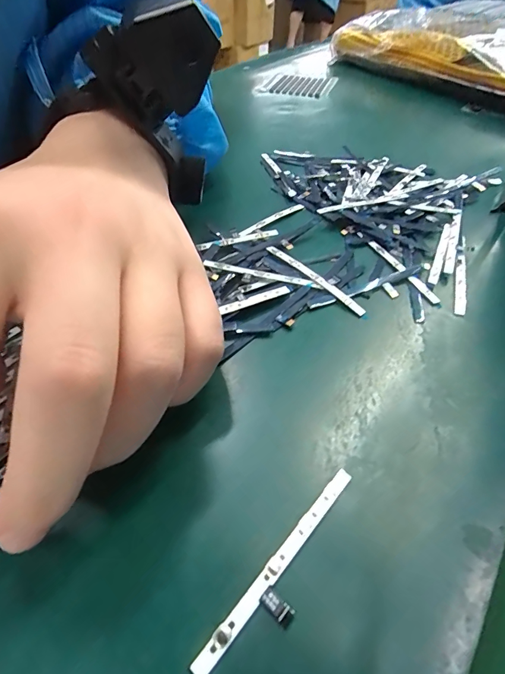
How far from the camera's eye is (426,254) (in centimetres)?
18.6

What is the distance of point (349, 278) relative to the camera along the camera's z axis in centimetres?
17.7

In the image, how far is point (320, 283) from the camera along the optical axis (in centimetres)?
17.0

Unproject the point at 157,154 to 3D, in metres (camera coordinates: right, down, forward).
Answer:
(-0.043, -0.082, 0.172)

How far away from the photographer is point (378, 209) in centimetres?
20.9

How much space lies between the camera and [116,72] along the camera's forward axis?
15.3 cm

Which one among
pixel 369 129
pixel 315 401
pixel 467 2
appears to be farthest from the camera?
pixel 467 2

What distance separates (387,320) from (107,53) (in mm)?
154

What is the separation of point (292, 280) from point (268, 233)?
0.128ft

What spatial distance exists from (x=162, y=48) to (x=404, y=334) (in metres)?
0.145

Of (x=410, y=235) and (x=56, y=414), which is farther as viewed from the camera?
(x=410, y=235)

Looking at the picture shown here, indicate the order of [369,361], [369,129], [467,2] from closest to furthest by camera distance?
[369,361]
[369,129]
[467,2]

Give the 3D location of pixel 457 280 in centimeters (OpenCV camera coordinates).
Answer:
(9.3, -2.6, 17.3)

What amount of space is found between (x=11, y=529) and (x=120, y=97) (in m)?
0.160

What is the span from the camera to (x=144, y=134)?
0.167 meters

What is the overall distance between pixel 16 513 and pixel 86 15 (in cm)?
22.7

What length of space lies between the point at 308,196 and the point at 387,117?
248 mm

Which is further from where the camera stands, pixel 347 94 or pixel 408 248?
pixel 347 94

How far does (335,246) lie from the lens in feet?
0.642

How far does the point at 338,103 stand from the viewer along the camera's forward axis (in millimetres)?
454

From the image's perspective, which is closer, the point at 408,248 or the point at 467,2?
the point at 408,248

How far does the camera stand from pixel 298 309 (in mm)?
161

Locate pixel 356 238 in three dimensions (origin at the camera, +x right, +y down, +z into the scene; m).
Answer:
(0.054, -0.051, 0.199)
